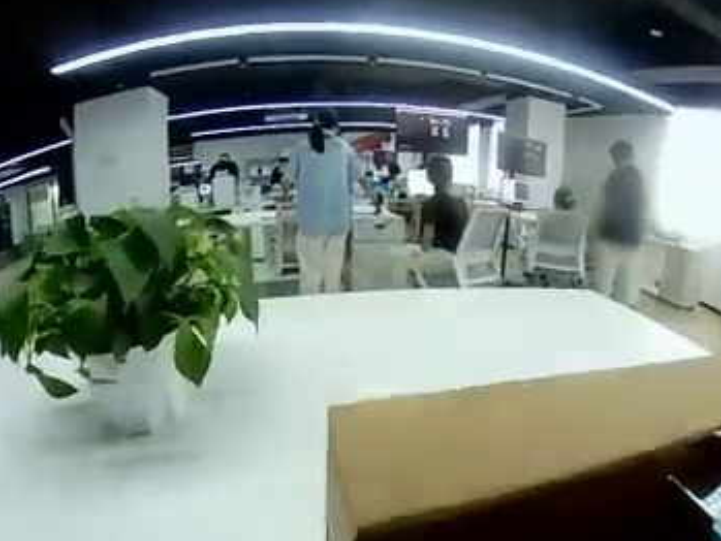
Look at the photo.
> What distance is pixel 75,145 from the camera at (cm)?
The depth is 460.1 cm.
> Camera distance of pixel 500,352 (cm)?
About 75.3 cm.
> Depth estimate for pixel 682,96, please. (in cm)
About 388.7 cm from the camera.
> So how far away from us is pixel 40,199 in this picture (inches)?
Depth: 184.9 in.
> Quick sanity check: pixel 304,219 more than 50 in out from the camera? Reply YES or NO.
YES
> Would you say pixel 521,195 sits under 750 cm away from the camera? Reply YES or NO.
YES
